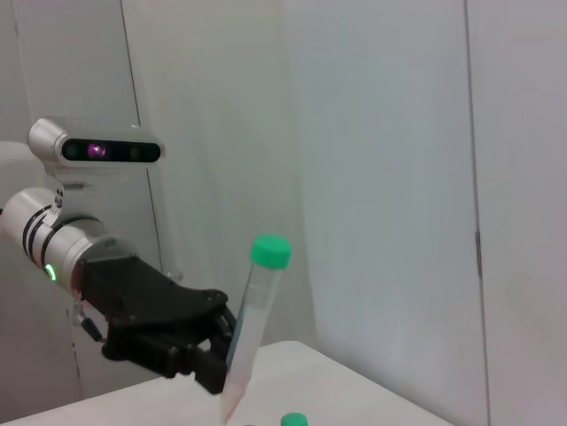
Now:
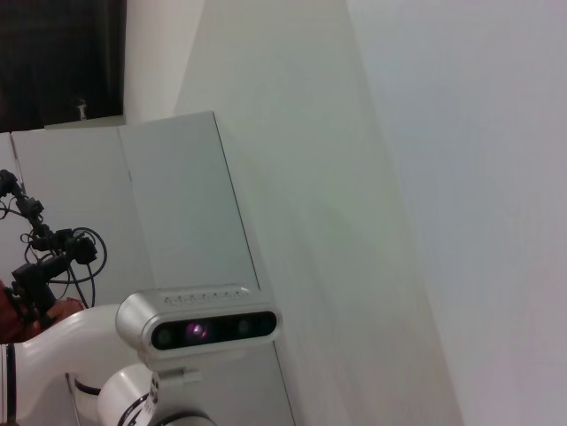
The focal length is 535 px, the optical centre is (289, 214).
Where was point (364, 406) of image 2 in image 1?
[230, 283]
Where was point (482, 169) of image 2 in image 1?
[358, 83]
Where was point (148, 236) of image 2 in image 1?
[30, 98]
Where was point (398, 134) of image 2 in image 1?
[295, 38]
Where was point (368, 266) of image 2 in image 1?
[252, 160]
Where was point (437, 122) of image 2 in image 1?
[330, 33]
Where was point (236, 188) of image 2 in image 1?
[132, 64]
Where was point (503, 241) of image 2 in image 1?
[363, 149]
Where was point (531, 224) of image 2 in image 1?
[386, 136]
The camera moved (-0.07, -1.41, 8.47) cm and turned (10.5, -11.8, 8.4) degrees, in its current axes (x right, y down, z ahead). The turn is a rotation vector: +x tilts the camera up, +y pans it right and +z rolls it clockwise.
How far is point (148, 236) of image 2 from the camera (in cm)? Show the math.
Match in image 1: (30, 98)
Lens distortion: small
Corrected for the turn = (30, 98) rotated by (-10.5, 11.8, -8.4) degrees = (152, 230)
Disparity in y = 230 − 236 = -6 px, too small to triangulate
Depth ≈ 165.5 cm
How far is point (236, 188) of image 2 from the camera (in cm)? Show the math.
Match in image 1: (132, 64)
Lens distortion: small
Corrected for the turn = (132, 64) rotated by (-10.5, 11.8, -8.4) degrees = (237, 184)
Disparity in y = 184 − 188 = -4 px, too small to triangulate
Depth ≈ 174.5 cm
